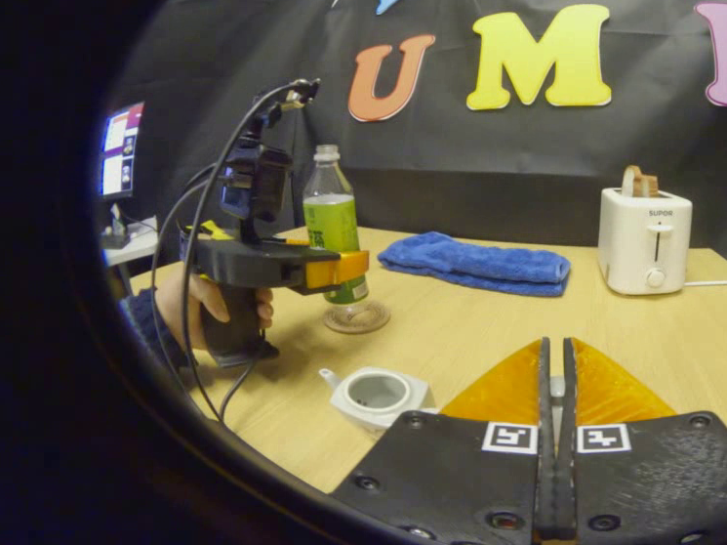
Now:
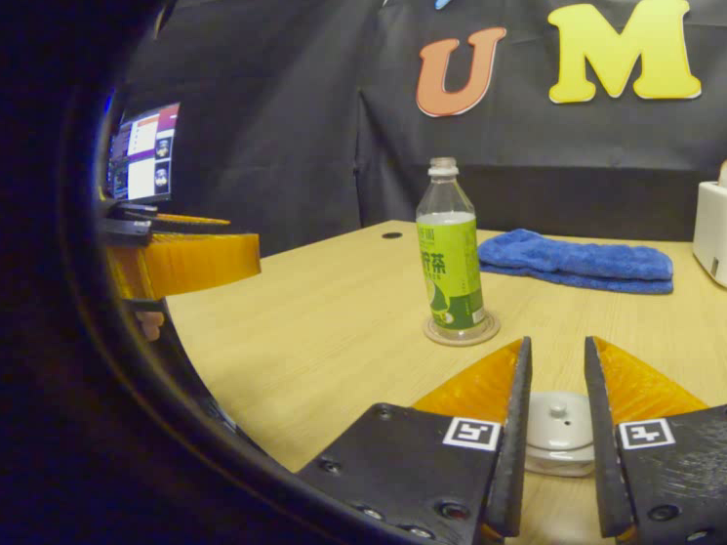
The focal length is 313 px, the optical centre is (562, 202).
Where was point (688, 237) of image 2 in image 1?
[593, 243]
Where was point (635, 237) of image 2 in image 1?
[542, 242]
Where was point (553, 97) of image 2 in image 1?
[470, 104]
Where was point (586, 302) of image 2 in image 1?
[475, 301]
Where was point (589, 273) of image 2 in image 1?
[482, 275]
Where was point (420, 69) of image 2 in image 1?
[354, 74]
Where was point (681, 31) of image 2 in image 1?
[597, 39]
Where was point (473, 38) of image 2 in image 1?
[405, 45]
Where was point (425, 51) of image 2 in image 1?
[361, 56]
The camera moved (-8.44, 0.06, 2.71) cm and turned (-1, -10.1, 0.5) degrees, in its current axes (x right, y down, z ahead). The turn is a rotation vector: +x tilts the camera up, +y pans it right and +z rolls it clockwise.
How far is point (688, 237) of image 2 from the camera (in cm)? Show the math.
In image 1: (593, 243)
Lens distortion: too large to triangulate
Estimated depth ≈ 65.7 cm
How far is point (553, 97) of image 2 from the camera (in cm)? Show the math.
In image 1: (470, 104)
Lens distortion: too large to triangulate
Estimated depth ≈ 73.0 cm
